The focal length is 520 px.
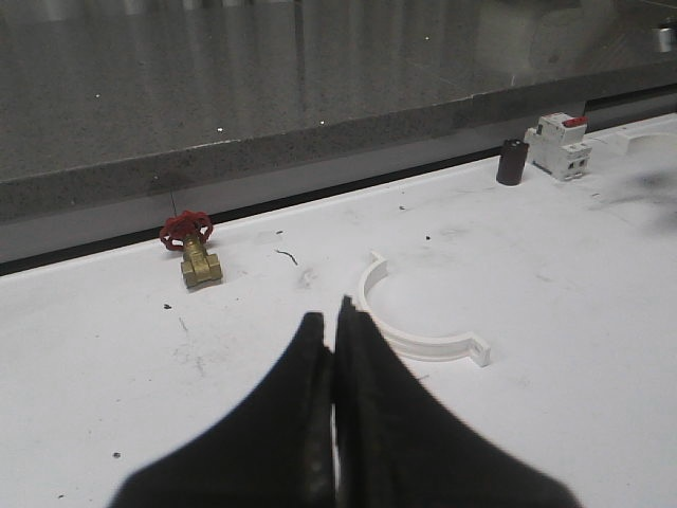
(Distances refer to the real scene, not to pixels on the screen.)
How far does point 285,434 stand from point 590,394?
38.4cm

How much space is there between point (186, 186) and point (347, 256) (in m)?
0.183

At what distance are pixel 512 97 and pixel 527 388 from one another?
0.401m

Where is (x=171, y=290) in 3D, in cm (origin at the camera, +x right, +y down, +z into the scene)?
(-15.7, 5.6, 48.9)

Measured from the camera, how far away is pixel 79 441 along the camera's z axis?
1.177 ft

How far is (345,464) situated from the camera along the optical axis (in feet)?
0.299

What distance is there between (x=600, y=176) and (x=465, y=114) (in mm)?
192

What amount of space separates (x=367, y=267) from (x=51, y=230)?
312mm

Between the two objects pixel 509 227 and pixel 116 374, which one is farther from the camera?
pixel 509 227

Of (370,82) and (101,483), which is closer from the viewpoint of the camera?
(101,483)

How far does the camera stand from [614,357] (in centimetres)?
42.0

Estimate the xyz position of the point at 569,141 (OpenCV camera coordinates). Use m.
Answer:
(0.284, -0.110, 0.645)

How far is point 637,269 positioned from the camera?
0.511 meters

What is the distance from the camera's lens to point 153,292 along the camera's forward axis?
48.6 cm

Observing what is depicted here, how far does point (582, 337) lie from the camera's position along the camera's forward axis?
437 mm

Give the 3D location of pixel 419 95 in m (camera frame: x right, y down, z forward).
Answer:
(0.098, -0.165, 0.637)

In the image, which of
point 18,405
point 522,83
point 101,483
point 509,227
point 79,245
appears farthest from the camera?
point 522,83

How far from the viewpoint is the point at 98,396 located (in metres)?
0.390

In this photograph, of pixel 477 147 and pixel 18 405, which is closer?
pixel 18 405

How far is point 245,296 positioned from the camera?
48.1 centimetres

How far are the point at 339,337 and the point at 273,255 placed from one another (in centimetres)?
41.6

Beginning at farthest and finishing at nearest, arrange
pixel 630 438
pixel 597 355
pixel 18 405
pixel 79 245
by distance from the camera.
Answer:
pixel 79 245 > pixel 597 355 > pixel 18 405 > pixel 630 438

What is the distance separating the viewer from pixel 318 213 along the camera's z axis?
601mm
